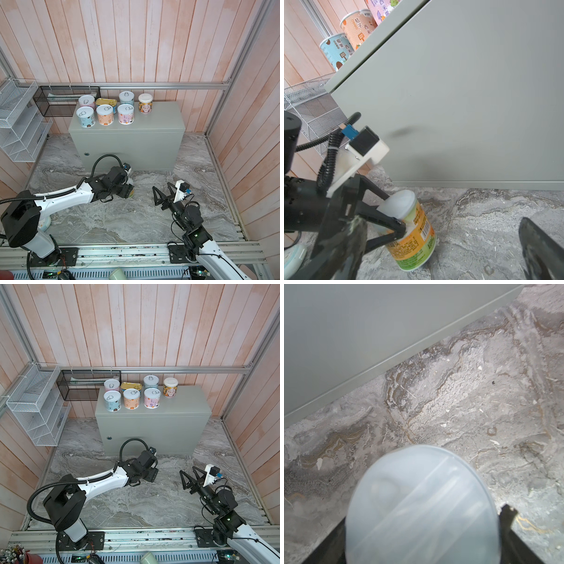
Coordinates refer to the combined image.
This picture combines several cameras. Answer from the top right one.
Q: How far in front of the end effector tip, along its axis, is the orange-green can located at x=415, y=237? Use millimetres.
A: Around 85 millimetres to go.
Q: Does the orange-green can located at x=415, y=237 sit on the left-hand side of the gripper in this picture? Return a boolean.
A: true
